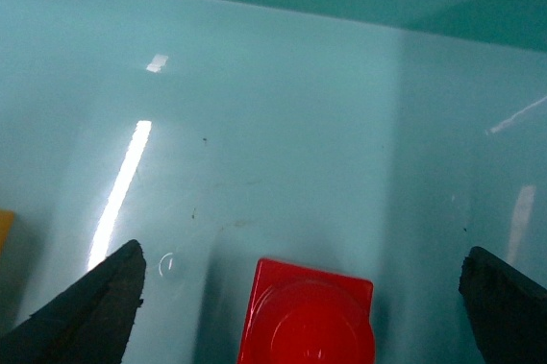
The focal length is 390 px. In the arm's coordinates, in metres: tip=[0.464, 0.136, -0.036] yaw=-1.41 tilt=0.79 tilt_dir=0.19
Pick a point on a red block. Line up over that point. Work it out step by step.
Red block: pixel (307, 337)
Spot straight below the gripper: (298, 255)
Gap right in the image ≈ 0.001 m
Gap up in the image ≈ -0.016 m
Image right, in the arm's axes = (cos(yaw), sin(yaw)) = (cos(-1.41), sin(-1.41)) = (0.160, -0.987)
Image up, in the arm's axes = (-sin(yaw), cos(yaw)) = (0.987, 0.160)
Move = gap right · image right + gap up · image up = 0.001 · (0.160, -0.987) + (-0.016) · (0.987, 0.160) = (-0.016, -0.004) m
New position = tip + move = (0.464, 0.136) + (-0.016, -0.004) = (0.448, 0.132) m
Length of the move = √((-0.016)² + (-0.004)²) = 0.016 m
Lined up before the move (within 0.02 m)? 0.016 < 0.02, so yes
